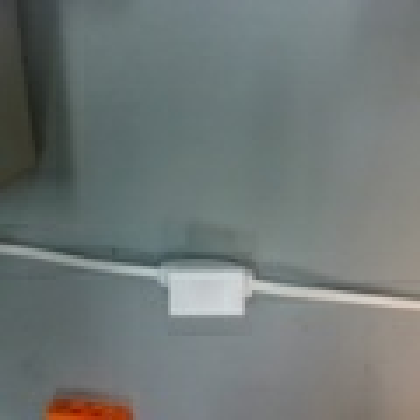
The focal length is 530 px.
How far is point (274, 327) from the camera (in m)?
0.341
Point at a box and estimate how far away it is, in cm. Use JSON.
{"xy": [208, 288], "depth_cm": 30.9}
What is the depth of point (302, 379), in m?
0.352
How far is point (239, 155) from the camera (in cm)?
30.3
